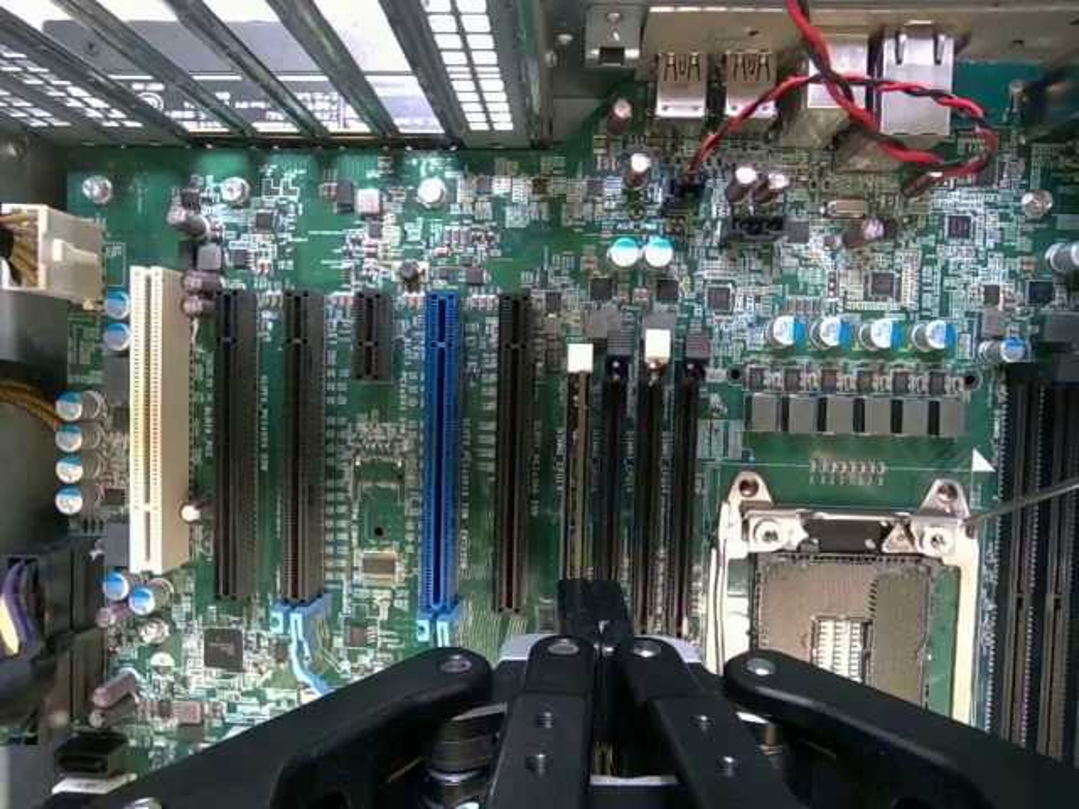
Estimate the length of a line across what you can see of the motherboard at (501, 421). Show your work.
Actual span ≈ 26.7 cm
Edge pixels: (93, 443), (1006, 394)
Apparent span = √((1006 - 93)² + (443 - 394)²) = 914 px
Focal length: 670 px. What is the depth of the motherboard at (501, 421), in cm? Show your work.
Distance from the camera = focal length × actual span / apparent span = 670 × 26.7 / 914 = 19.6 cm
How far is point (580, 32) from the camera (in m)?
0.161
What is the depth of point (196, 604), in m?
0.200
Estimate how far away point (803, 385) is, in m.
0.189
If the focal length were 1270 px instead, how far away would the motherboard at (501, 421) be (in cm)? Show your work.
Distance from the camera = focal length × actual span / apparent span = 1270 × 26.7 / 914 = 37.1 cm
